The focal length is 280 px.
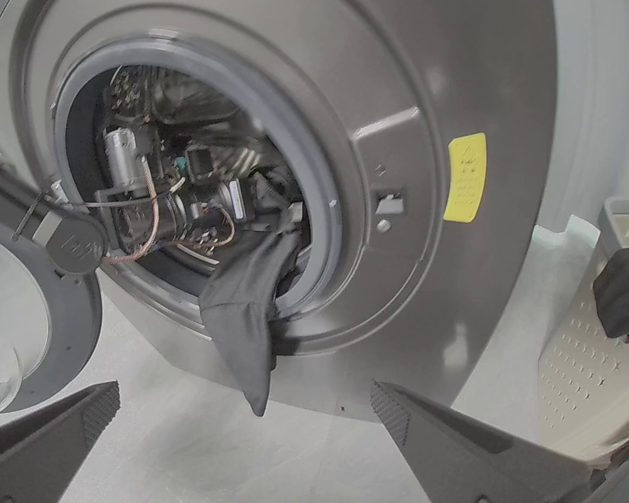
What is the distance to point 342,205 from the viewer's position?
19.9 cm

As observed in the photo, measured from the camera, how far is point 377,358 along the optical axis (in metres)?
0.319

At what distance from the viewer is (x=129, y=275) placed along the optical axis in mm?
360

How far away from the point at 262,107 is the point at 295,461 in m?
0.558

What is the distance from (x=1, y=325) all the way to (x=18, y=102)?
32.2 cm

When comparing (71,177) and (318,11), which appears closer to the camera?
(318,11)

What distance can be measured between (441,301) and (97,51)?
33.7 centimetres

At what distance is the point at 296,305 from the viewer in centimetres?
29.1

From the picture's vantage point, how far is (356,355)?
12.71 inches

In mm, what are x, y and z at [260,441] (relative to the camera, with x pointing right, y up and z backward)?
(-86, -375, -486)

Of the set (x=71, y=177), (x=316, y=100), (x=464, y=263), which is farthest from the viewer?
(x=71, y=177)

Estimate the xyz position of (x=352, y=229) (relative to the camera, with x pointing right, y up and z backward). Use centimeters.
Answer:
(2.8, 1.6, -21.0)

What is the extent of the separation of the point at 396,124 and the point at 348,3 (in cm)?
6.8

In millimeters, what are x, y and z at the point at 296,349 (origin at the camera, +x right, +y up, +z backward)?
(-19, -125, -353)

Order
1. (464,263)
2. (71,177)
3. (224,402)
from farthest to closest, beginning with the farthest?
(224,402), (71,177), (464,263)

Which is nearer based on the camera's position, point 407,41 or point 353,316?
point 407,41

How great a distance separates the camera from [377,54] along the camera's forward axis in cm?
12.7

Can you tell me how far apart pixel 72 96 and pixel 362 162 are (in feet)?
0.816

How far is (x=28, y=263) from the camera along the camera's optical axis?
0.811ft

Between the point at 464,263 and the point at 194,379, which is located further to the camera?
the point at 194,379

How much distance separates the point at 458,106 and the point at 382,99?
4.0cm

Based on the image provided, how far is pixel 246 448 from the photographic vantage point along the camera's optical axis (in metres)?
0.476

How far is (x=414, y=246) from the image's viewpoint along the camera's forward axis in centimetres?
20.6
